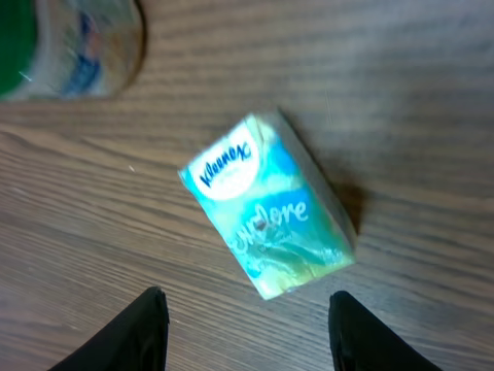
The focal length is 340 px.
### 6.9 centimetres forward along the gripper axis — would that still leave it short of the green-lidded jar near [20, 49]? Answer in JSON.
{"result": false}

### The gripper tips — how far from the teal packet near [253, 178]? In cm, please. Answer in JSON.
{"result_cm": 5.9}

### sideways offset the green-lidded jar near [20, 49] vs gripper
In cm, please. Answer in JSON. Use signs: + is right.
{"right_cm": -8.3}

